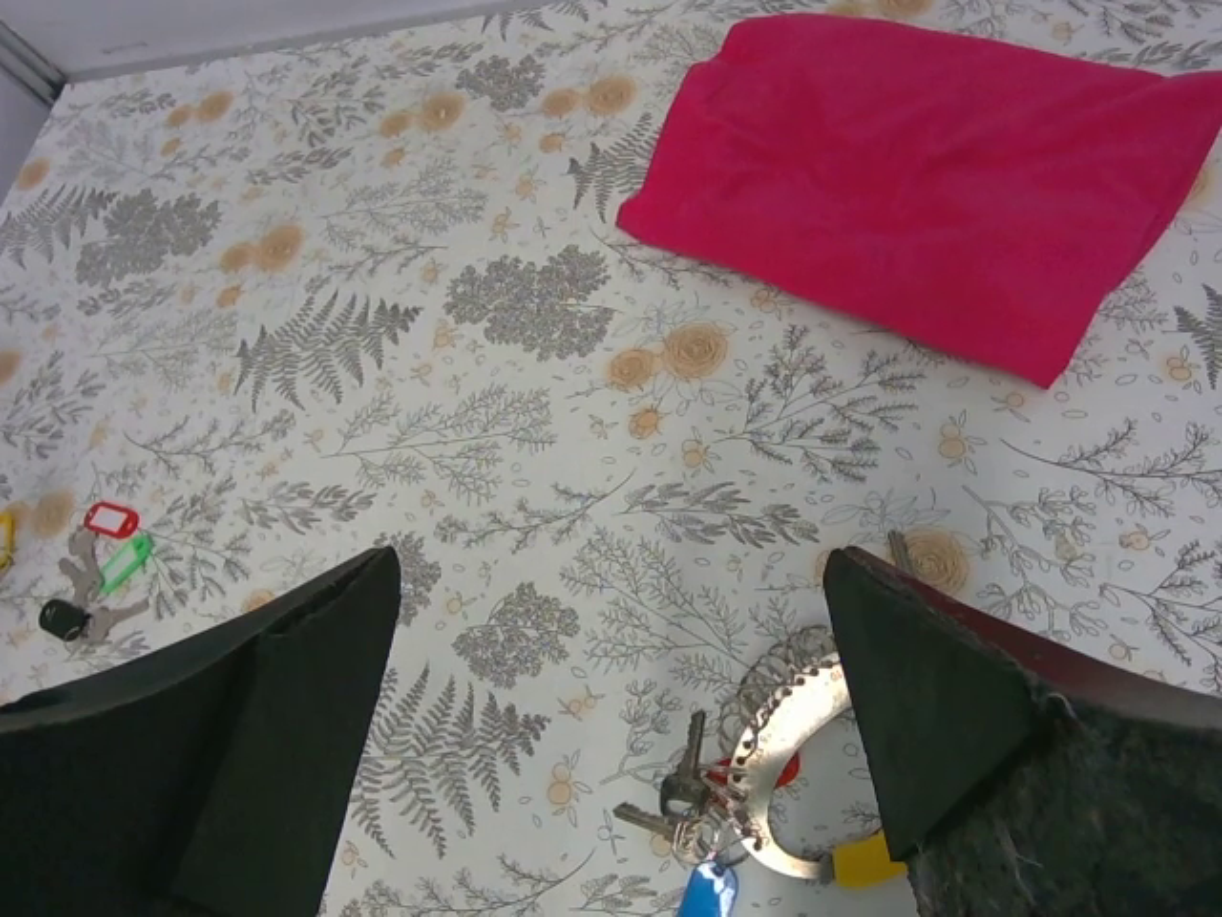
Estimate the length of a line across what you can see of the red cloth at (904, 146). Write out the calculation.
True size: about 29.9 cm
Edges: (690, 69), (1157, 239)
Size in pixels = sqrt((1157 - 690)^2 + (239 - 69)^2) = 497 px
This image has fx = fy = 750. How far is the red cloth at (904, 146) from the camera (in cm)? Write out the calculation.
Distance from the camera = focal length * true size / size in pixels = 750 * 29.9 / 497 = 45.1 cm
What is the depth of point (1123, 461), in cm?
36.8
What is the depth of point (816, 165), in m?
0.461
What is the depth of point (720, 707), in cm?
37.7
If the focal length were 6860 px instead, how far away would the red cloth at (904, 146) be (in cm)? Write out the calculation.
Distance from the camera = focal length * true size / size in pixels = 6860 * 29.9 / 497 = 412.7 cm
